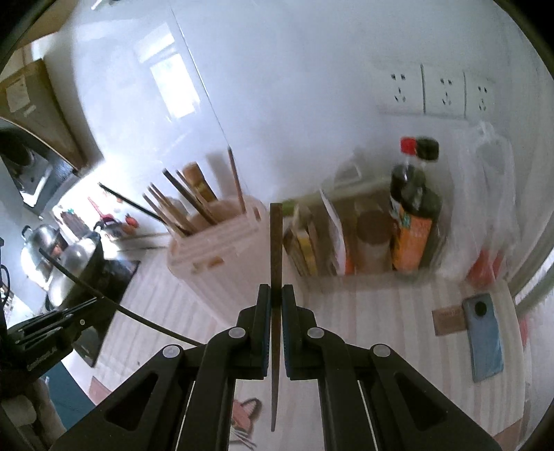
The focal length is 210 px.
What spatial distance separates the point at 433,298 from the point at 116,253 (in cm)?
101.2

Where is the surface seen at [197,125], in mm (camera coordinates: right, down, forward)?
(-143, -202, 329)

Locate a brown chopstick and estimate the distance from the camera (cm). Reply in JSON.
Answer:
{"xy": [276, 243], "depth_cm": 11.2}

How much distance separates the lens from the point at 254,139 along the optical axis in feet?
1.118

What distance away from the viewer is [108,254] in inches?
28.04

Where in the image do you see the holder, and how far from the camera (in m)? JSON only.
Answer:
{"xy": [215, 250], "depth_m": 0.228}

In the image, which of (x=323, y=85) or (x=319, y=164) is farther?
(x=319, y=164)

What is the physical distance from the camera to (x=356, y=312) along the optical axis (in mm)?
326

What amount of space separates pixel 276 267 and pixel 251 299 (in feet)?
0.487

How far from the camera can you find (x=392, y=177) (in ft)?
0.994

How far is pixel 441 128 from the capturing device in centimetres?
24.3

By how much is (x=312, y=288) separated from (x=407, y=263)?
176mm

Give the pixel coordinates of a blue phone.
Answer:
[485, 342]

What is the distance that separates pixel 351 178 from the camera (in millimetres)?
334

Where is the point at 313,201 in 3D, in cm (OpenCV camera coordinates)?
(6.2, -5.8, 34.6)

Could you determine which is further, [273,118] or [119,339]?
[119,339]

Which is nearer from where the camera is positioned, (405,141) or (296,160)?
(405,141)

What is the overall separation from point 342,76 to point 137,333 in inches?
26.19

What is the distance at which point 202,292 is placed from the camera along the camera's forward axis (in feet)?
0.717

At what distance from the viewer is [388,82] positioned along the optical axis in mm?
222
